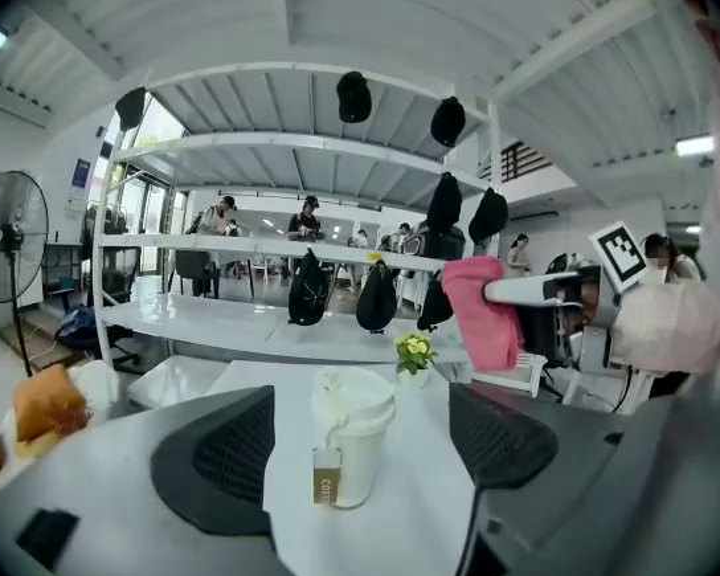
The spot at (233,374) — depth? No need to be exact.
=> 455 mm.
depth from camera for the spot at (436,399)
No need to be exact.
=> 462 mm.
In three-dimensional space, how far apart are the spot at (471,323) and the spot at (184,252)? No need to be exact.
=> 2501 mm.
depth check: the spot at (268,319) beyond the spot at (208,273)? Answer yes or no.
=> No.
When you look at this photo, can you tell me which of the two, the spot at (184,252) or the spot at (471,323), is positioned farther away from the camera that took it?
=> The spot at (184,252).
Roughly how far is the spot at (436,399) from the spot at (268,319) in the actual scene? No need to be exact.
=> 873 mm.
From this vantage point, how far off is the spot at (479,242)? No need to be exact.
=> 825 mm.
